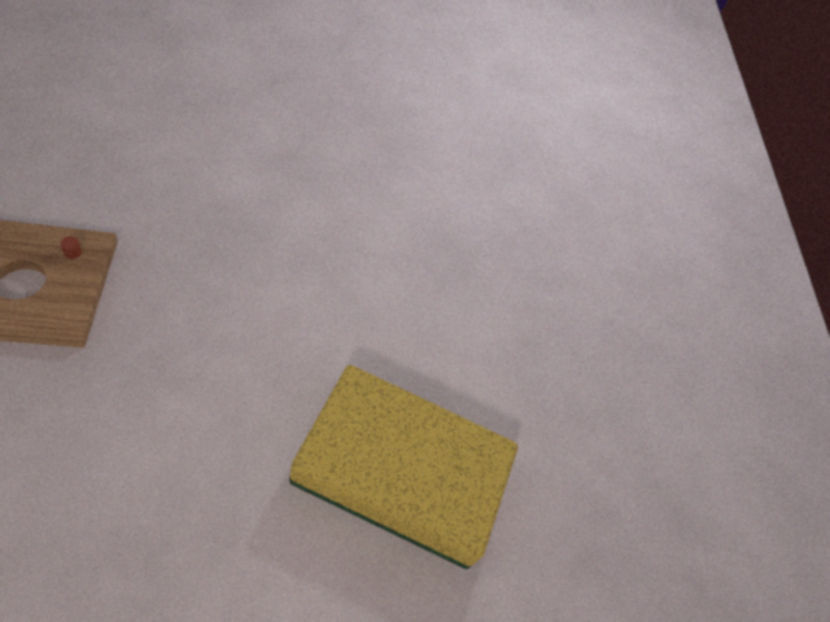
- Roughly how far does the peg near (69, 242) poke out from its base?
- Roughly 9 mm
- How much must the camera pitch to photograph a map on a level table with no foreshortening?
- Roughly 37°
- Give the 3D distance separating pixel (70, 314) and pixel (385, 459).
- Roughly 190 mm
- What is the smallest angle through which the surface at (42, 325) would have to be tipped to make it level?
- Roughly 0°
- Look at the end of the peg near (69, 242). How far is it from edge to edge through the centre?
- Roughly 10 mm
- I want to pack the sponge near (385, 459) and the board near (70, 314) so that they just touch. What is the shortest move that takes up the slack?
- Roughly 133 mm
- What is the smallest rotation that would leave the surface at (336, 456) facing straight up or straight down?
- Roughly 0°
